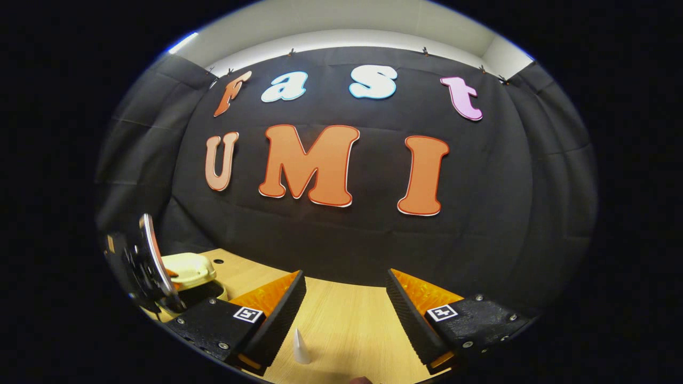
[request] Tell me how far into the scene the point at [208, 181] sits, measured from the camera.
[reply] roughly 26.9 inches
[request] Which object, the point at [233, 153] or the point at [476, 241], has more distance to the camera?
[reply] the point at [233, 153]
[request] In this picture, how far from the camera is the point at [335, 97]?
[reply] roughly 22.3 inches
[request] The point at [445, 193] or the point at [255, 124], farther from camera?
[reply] the point at [255, 124]
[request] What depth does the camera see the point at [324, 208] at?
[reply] roughly 23.4 inches
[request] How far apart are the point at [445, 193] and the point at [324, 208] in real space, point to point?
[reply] roughly 17.0 inches
